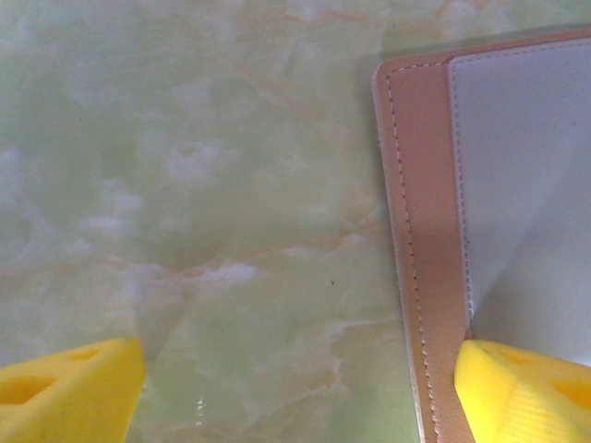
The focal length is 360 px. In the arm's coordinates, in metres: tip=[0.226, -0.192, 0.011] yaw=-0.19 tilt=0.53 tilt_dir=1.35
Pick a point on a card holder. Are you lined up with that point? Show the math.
Card holder: at (485, 128)
Spot straight below the gripper: (299, 333)
Error right in the picture ~ 0.048 m
Error up in the picture ~ 0.054 m
Picture right, in the arm's axes = (cos(yaw), sin(yaw)) = (cos(-0.19), sin(-0.19)) = (0.982, -0.189)
Picture up, in the arm's axes = (-sin(yaw), cos(yaw)) = (0.189, 0.982)
Move = error right * picture right + error up * picture up = 0.048 * (0.982, -0.189) + 0.054 * (0.189, 0.982) = (0.057, 0.044) m
Goal = tip + move = (0.226, -0.192) + (0.057, 0.044) = (0.283, -0.148) m
Distance to move = sqrt(0.057**2 + 0.044**2) = 0.072 m
Lined up (within 0.02 m)? 0.072 >= 0.02, so no
